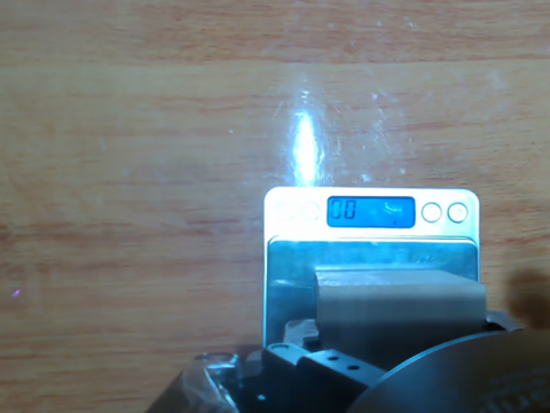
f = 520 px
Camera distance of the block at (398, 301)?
Its depth is about 6.5 inches.
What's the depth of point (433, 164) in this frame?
Maybe 10.3 inches.
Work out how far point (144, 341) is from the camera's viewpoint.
Looks like 10.6 inches.
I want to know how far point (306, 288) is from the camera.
Its depth is about 9.8 inches.
